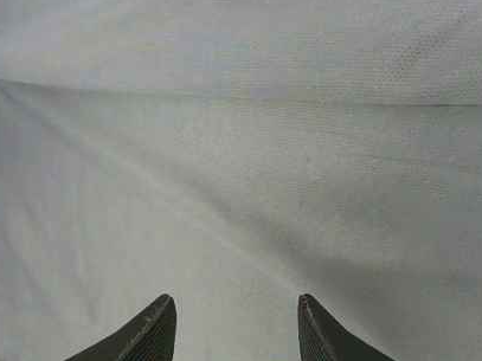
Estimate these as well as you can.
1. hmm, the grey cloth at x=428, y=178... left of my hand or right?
right
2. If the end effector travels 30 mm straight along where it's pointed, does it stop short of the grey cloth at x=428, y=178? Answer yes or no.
Yes
